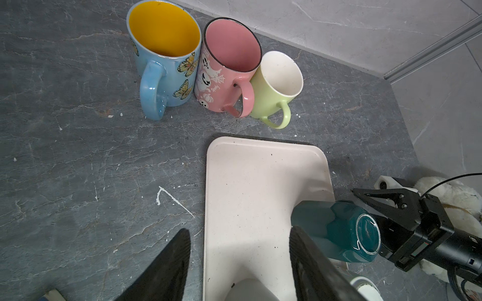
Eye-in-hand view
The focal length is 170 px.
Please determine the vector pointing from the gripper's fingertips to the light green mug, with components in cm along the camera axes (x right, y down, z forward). (7.0, -16.3, 22.8)
